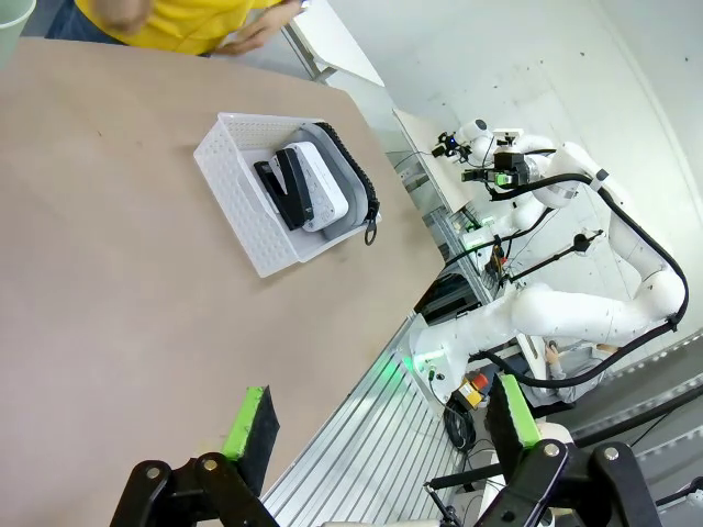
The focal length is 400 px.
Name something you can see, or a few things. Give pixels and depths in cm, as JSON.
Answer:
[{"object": "basket", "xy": [233, 187], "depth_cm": 47.2}]

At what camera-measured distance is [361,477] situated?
0.685 m

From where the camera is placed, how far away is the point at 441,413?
1025 mm

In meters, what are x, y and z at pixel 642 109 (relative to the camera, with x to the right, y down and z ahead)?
(2.555, -1.418, 2.643)

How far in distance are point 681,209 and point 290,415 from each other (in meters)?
3.837

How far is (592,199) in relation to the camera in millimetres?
3095

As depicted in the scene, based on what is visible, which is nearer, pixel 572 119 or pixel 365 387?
pixel 365 387

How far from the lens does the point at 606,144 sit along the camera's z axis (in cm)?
287.8

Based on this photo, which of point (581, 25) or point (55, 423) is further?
point (581, 25)

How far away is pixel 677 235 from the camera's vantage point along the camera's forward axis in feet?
9.030

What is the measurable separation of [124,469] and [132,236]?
23.0cm

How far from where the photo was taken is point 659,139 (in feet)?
8.637

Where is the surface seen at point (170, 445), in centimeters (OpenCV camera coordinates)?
(-16.4, 15.8, 31.0)

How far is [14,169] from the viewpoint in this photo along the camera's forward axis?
0.273 m

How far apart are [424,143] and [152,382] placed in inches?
79.44

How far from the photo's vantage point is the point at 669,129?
8.441 ft

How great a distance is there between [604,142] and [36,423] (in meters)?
3.828

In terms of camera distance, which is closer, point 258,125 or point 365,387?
point 258,125
